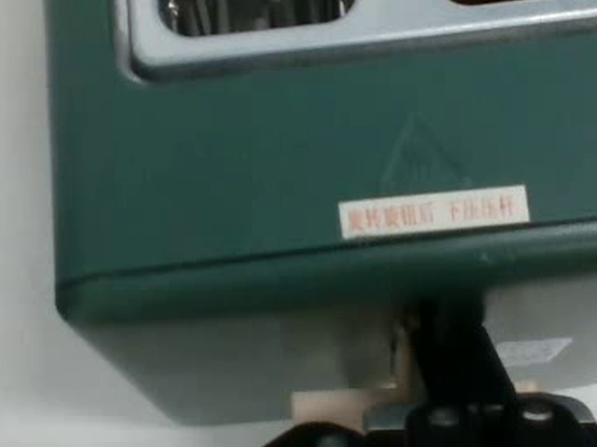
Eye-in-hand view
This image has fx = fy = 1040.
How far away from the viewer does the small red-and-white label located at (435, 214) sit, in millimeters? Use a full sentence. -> From the viewpoint of this photo, the small red-and-white label located at (435, 214) is 157 mm away.
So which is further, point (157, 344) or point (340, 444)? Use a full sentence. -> Between point (157, 344) and point (340, 444), the one lying at greater depth is point (157, 344).
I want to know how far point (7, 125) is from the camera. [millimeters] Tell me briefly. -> In camera coordinates, point (7, 125) has a depth of 343 mm.
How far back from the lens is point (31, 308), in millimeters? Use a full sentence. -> From the viewpoint of this photo, point (31, 308) is 320 mm away.
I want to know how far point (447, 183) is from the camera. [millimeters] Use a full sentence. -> The distance between the camera and point (447, 183) comes out to 158 mm.
